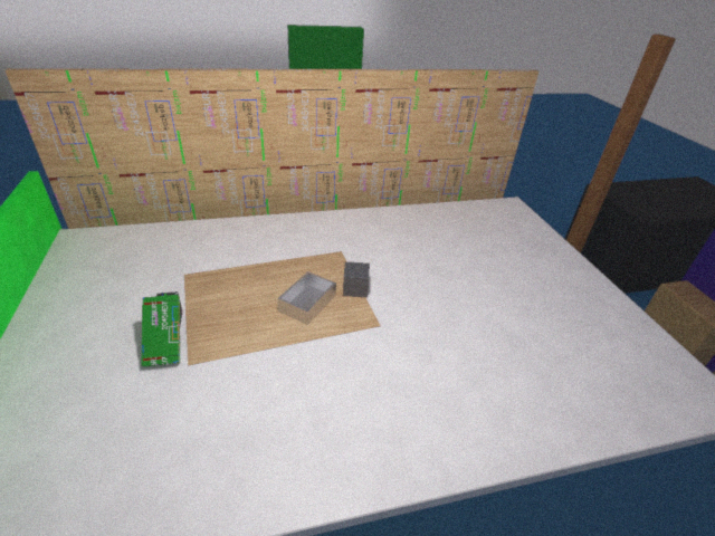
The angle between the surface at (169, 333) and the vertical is 55°.
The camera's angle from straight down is 53°.
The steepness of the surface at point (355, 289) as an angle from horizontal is 90°.
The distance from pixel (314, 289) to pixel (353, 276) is 10.6 centimeters.
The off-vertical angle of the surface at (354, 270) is 90°.
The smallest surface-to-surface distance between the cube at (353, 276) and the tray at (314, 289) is 1.6 centimeters.
